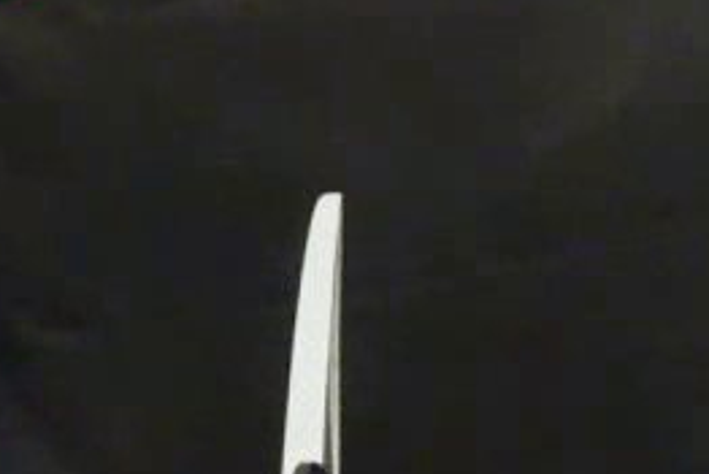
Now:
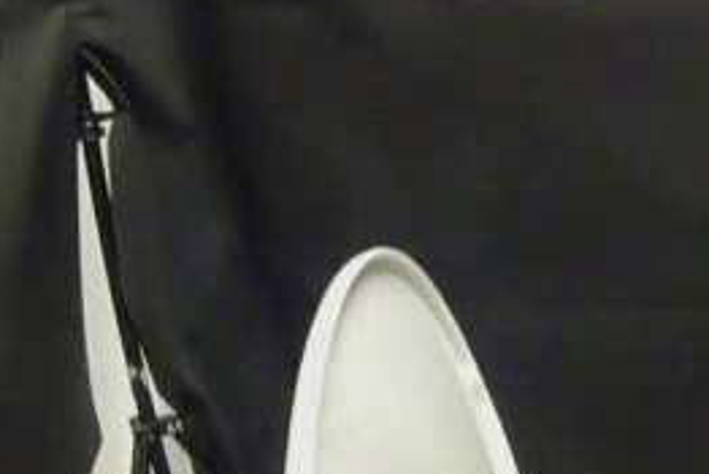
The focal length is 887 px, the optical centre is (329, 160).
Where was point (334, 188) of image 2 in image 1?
[11, 229]
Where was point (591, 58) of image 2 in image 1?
[218, 59]
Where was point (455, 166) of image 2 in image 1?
[118, 187]
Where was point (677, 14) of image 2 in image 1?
out of view
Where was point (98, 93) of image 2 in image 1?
out of view
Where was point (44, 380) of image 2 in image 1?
out of view
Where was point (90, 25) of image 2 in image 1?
out of view
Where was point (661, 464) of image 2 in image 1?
[405, 443]
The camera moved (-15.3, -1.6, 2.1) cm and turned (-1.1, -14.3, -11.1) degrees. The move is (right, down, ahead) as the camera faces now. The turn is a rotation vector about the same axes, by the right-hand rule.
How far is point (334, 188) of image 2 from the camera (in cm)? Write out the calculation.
In image 1: (11, 229)
Lens distortion: too large to triangulate
Estimated depth ≈ 119.1 cm
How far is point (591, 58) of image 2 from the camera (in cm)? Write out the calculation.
In image 1: (218, 59)
Lens distortion: too large to triangulate
Estimated depth ≈ 102.2 cm
